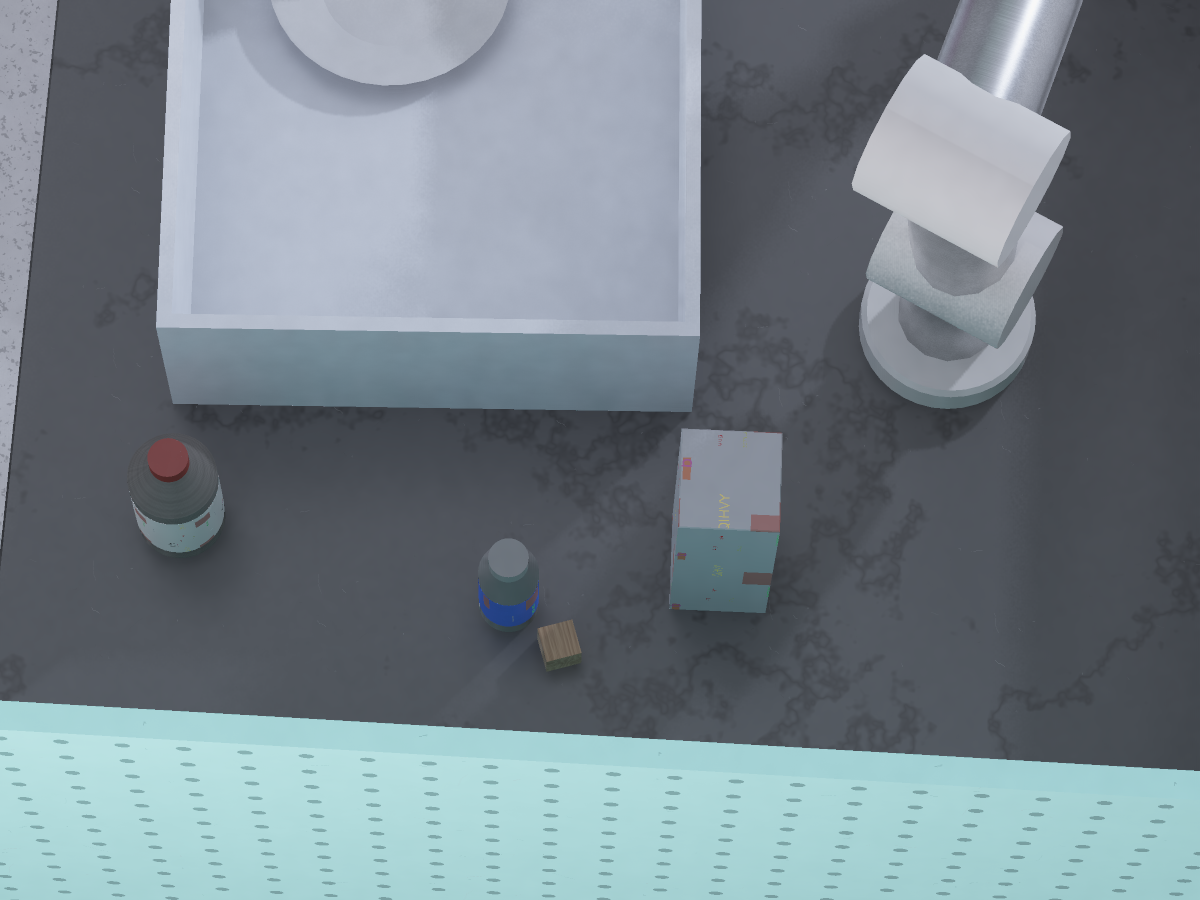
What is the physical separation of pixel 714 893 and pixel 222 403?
540mm

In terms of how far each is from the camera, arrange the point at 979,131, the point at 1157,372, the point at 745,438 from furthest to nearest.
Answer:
the point at 1157,372 → the point at 745,438 → the point at 979,131

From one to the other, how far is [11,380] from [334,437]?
0.92 metres

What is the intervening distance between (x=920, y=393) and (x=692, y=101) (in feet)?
0.96

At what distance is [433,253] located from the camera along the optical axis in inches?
137.52

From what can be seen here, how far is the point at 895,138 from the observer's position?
296.3 centimetres

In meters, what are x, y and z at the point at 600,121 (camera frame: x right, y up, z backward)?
(0.000, 0.259, -3.531)

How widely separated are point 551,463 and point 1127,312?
0.47 metres

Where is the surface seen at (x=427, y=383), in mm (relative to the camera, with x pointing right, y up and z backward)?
(-131, 51, -3402)

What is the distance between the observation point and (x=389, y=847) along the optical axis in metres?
3.24

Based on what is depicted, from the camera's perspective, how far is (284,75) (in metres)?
3.54

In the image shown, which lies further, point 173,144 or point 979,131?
point 173,144

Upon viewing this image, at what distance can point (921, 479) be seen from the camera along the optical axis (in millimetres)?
3443

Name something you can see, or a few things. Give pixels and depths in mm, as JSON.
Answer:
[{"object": "block", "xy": [559, 645], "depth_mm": 3367}]

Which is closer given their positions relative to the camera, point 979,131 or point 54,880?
point 979,131

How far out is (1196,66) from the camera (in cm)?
355.8

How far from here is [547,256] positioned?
3.49 meters

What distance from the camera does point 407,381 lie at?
339.8cm
